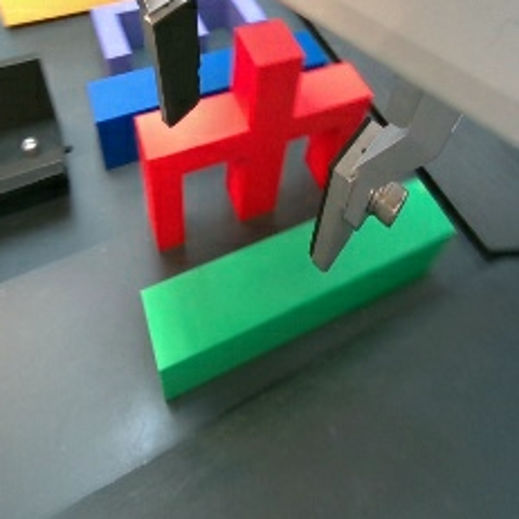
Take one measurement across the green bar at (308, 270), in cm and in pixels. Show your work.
True size ~ 19.7 cm
Edge pixels: (154, 346), (438, 207)
Apparent size = sqrt((438 - 154)**2 + (346 - 207)**2) = 316 px
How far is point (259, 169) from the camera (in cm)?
23.8
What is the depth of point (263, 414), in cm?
18.6
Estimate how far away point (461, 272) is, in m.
0.26
